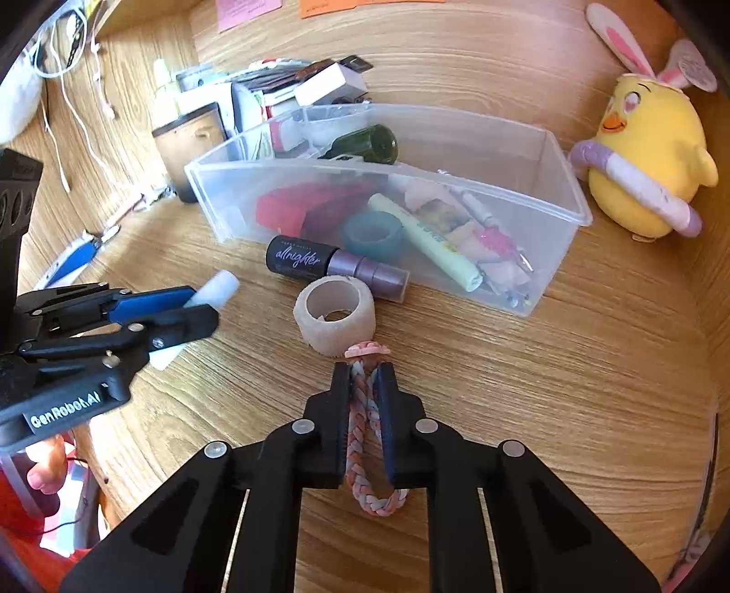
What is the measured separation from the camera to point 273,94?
274 millimetres

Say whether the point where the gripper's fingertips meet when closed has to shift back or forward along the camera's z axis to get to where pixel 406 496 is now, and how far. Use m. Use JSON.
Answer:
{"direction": "back", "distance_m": 0.034}

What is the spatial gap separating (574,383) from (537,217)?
90mm

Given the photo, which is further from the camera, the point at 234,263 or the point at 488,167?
the point at 488,167

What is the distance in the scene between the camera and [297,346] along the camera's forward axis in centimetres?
15.0

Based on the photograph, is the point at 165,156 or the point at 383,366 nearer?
the point at 383,366

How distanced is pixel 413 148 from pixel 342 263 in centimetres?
17.2

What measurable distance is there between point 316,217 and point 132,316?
4.93 inches

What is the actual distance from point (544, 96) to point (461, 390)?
1.178 ft

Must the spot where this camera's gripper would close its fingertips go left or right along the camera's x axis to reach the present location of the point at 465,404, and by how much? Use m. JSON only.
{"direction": "right", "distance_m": 0.048}

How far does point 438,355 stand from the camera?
0.452 ft

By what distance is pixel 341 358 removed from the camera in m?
0.143

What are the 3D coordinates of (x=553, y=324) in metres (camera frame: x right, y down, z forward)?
(0.115, 0.012, 0.139)

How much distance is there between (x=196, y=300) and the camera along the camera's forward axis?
14.2cm

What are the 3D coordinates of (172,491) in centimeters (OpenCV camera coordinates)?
(-4.7, 4.7, 4.6)

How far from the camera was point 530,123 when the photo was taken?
0.844ft

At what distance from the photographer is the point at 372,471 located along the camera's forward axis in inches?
4.13

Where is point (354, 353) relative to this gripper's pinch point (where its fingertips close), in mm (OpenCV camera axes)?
(-3, -15, -8)

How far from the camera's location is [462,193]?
106 mm

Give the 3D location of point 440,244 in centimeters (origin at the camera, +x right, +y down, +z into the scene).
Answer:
(4.1, -2.9, 13.6)

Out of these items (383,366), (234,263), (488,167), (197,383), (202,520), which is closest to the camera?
(202,520)

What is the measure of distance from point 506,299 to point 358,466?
0.115m

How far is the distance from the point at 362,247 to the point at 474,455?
0.418 ft

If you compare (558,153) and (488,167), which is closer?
(558,153)

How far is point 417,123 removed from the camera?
222 mm

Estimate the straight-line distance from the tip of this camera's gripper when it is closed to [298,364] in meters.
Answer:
0.037

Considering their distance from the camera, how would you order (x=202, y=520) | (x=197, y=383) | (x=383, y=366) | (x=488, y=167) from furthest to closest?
(x=488, y=167)
(x=197, y=383)
(x=383, y=366)
(x=202, y=520)
